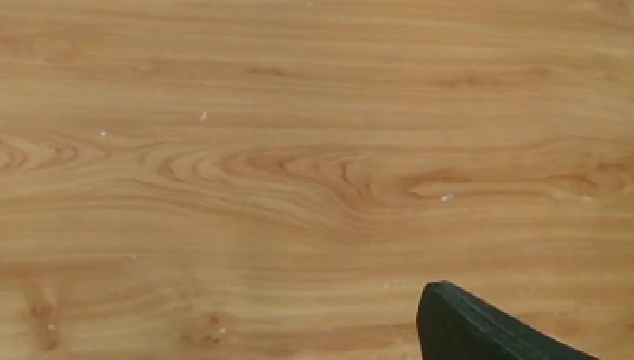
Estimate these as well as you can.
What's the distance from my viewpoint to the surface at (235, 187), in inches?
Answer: 17.5 inches
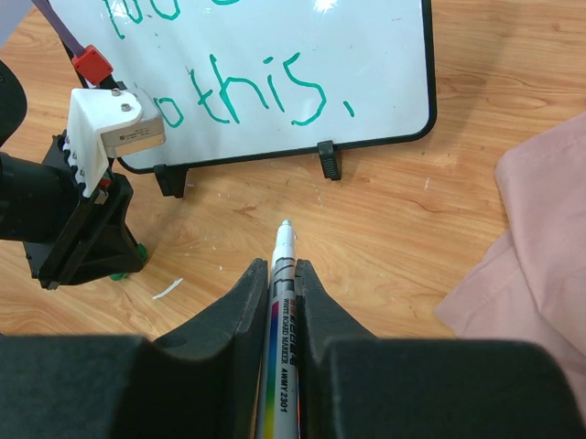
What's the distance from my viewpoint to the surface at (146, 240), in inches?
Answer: 15.3 inches
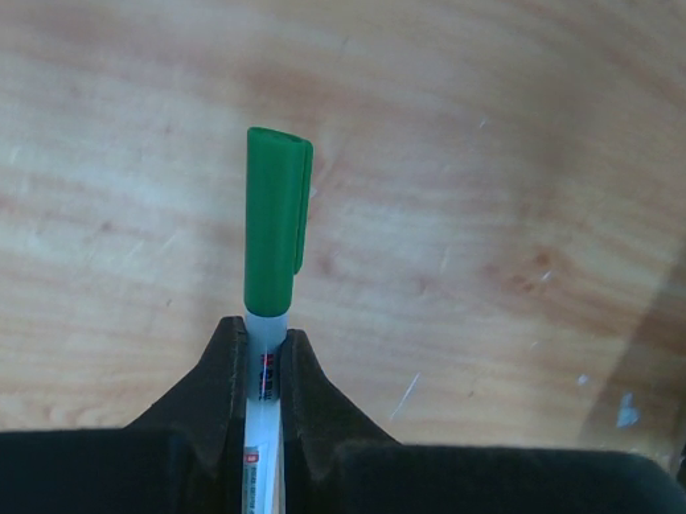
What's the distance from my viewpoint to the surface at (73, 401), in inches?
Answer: 8.1 inches
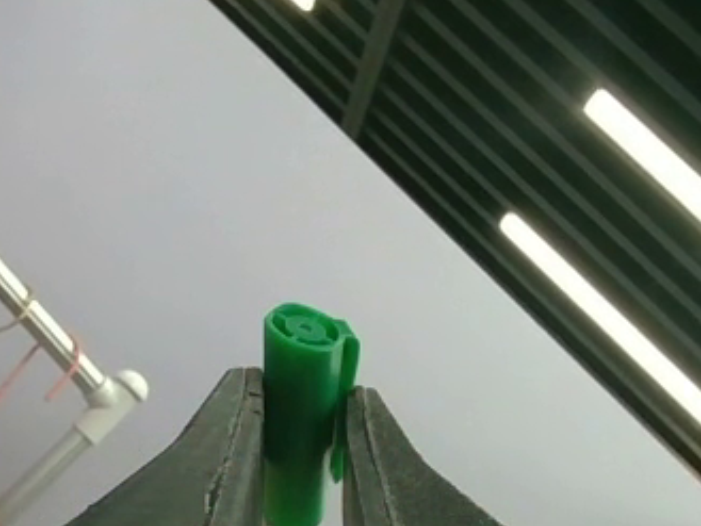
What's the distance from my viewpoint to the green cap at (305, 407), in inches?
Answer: 5.0 inches
